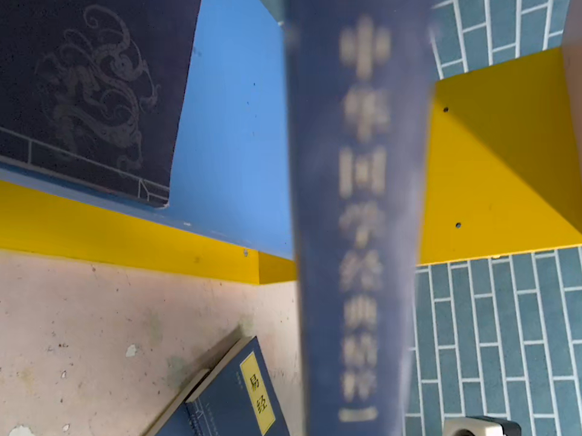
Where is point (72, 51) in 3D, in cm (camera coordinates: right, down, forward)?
(-8.6, -6.2, 18.5)

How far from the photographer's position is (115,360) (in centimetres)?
35.3

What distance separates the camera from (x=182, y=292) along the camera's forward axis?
434 millimetres

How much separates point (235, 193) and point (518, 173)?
302mm

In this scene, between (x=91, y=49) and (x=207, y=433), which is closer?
(x=91, y=49)

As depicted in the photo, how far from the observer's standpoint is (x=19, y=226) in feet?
0.993

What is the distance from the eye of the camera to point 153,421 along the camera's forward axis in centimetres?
37.4

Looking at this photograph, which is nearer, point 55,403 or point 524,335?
point 55,403

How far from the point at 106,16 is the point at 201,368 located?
0.335m

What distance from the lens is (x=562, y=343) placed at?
0.672 meters

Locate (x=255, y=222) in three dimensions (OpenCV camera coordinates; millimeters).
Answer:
(-24, 6, 306)

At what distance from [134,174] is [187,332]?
0.260 m

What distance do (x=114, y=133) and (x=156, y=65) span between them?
40 millimetres

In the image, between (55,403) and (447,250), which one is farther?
(447,250)

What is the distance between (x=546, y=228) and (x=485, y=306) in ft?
1.389

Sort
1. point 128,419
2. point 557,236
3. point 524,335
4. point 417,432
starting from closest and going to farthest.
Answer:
point 128,419, point 557,236, point 524,335, point 417,432

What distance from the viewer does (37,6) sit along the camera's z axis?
17.4cm

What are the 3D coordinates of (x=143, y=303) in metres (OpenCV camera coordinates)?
(-0.131, 0.076, 0.388)

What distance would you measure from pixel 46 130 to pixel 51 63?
2.5 centimetres

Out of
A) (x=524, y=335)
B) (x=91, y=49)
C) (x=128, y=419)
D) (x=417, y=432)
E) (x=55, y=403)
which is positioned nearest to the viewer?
(x=91, y=49)

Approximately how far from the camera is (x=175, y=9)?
22.2cm

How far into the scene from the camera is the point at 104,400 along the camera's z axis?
33.7cm

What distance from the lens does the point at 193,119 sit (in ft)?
0.862
